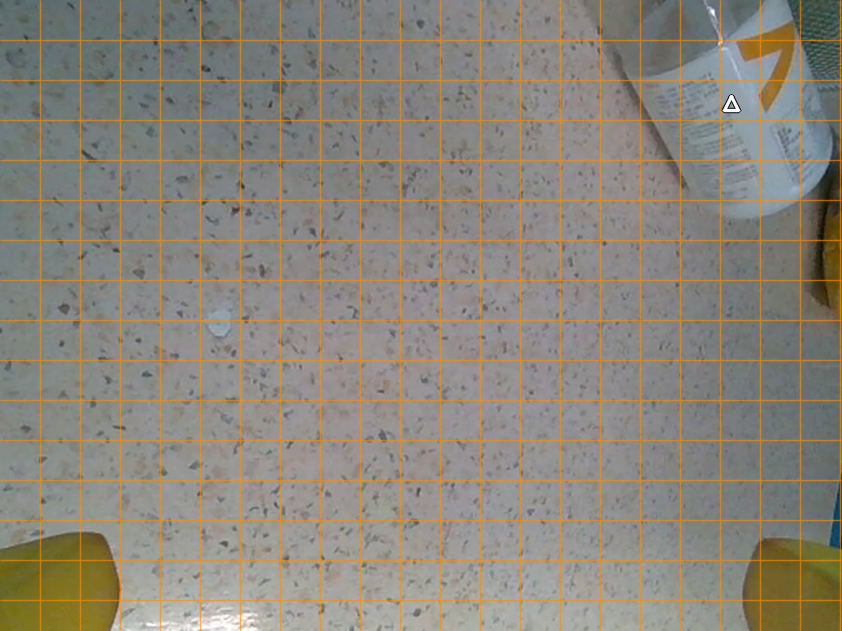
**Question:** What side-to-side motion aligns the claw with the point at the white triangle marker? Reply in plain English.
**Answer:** For the point at the white triangle marker: 12.7 cm right.

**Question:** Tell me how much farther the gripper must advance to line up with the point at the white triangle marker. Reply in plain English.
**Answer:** Approx. 21.8 cm.

